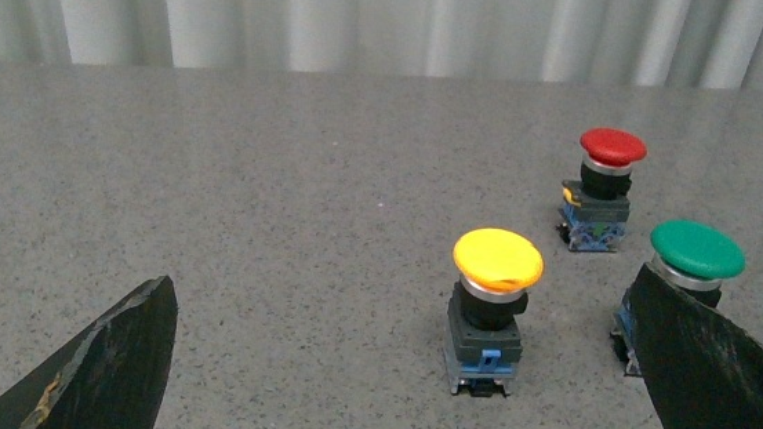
<question>Is the yellow button at (498, 261) on the gripper's line, within 0.04 m? Answer yes or no.</question>
<answer>No.</answer>
<question>If the gripper moves 0.065 m in the direction it points, is it still short of the yellow button at (498, 261), or not? Answer yes or no.</question>
<answer>Yes.</answer>
<question>Tell me which is closer to the gripper: the green button at (700, 251) or the red button at (614, 148). Answer in a sentence.</question>
<answer>Checking the green button at (700, 251) against the red button at (614, 148), the one nearer my gripper is the green button.</answer>
